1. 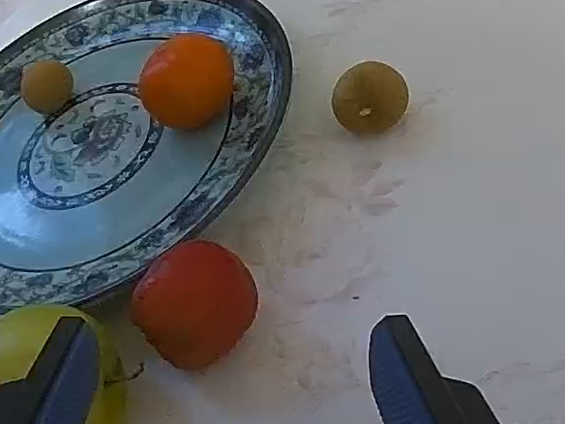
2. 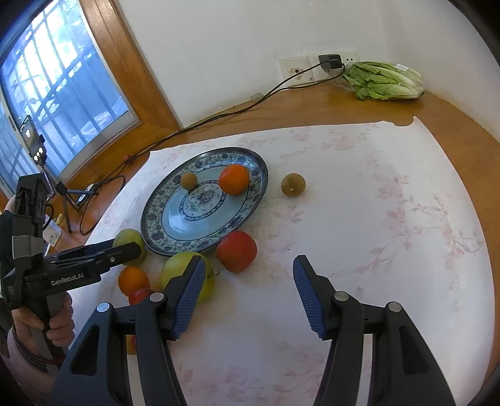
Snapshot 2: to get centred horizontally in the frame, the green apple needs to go right.
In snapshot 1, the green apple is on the left.
